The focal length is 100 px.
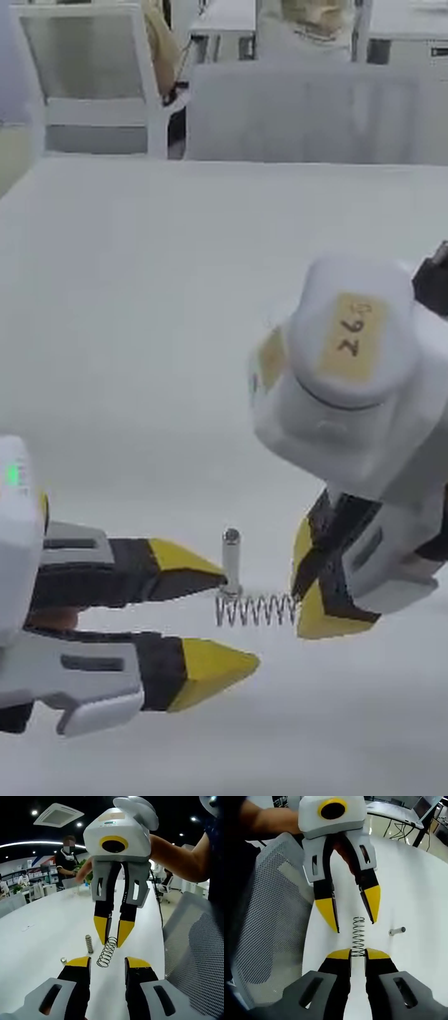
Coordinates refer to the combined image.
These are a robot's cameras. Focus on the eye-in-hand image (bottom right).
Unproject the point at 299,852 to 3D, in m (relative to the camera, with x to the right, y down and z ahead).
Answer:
(-0.100, -0.138, 0.213)

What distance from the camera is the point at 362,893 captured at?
10.9 cm

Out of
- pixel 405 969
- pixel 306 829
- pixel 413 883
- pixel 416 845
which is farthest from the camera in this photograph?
pixel 416 845

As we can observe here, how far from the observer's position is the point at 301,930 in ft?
0.928

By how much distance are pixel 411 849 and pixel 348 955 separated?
0.511 m

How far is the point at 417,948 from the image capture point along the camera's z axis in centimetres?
17.6

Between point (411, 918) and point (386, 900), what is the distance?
0.291 ft

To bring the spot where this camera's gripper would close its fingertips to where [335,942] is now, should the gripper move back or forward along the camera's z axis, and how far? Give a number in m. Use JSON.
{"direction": "forward", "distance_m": 0.091}

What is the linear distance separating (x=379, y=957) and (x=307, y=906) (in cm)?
26.9

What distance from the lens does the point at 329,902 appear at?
4.28 inches

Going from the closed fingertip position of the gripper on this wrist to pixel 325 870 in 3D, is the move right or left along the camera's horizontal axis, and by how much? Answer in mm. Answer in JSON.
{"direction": "left", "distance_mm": 40}

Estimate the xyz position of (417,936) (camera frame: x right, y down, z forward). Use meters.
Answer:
(0.209, 0.077, 0.187)

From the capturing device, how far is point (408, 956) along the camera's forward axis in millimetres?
175

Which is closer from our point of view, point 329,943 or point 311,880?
point 311,880

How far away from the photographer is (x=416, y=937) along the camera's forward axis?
0.611 feet

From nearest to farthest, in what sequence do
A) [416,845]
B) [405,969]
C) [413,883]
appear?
1. [405,969]
2. [413,883]
3. [416,845]

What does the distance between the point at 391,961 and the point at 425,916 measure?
0.250 metres

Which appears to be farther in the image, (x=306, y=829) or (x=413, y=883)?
(x=413, y=883)

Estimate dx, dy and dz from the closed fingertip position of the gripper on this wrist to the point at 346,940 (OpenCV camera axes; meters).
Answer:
(-0.005, 0.011, 0.090)

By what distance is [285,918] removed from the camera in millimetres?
228

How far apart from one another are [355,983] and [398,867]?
369 mm

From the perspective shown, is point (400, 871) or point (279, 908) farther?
point (400, 871)

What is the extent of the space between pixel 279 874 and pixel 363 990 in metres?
0.329

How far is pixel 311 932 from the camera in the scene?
9.03 inches

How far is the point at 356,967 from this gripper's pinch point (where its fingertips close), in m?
0.097

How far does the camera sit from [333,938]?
8.59 inches

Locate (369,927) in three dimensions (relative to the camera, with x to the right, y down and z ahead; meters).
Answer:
(0.077, 0.046, 0.215)
